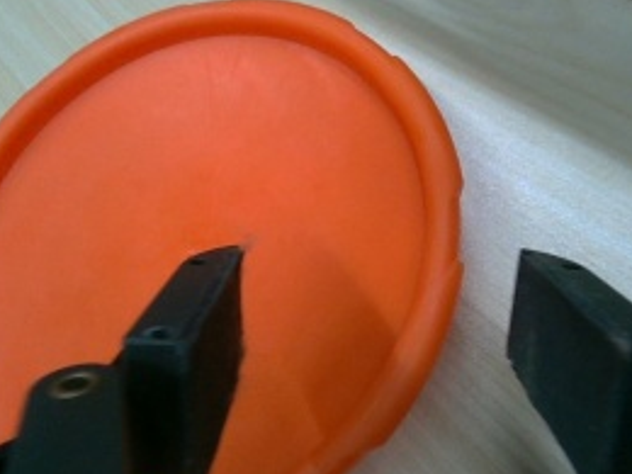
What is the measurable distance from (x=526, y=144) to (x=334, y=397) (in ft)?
0.263

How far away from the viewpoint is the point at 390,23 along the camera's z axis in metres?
0.165

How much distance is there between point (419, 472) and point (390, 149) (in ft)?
0.251

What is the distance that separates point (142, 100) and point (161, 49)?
0.057 feet

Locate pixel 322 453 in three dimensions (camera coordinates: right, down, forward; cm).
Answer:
(0.1, 4.4, 10.6)

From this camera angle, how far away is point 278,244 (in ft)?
0.464

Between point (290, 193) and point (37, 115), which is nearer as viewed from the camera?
point (290, 193)

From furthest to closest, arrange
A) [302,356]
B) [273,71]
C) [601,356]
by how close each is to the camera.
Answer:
1. [273,71]
2. [302,356]
3. [601,356]

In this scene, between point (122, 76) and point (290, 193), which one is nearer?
point (290, 193)

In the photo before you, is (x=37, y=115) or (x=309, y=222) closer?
(x=309, y=222)

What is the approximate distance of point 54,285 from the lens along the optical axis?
0.155 m

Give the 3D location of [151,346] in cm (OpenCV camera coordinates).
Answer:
(-2.0, 1.4, 6.6)

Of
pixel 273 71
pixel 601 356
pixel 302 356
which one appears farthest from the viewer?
pixel 273 71

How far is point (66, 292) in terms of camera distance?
0.153m

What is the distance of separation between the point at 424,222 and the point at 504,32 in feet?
0.225

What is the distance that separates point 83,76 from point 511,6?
0.133 meters

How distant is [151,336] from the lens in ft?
0.224

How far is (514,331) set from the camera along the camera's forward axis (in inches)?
3.69

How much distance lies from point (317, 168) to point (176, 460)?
0.090 m

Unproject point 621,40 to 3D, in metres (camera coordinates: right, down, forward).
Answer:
(0.081, -0.052, 0.139)

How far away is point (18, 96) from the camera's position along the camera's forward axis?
0.208 m

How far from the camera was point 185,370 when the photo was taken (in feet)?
0.219

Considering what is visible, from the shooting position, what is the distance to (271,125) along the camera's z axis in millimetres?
150
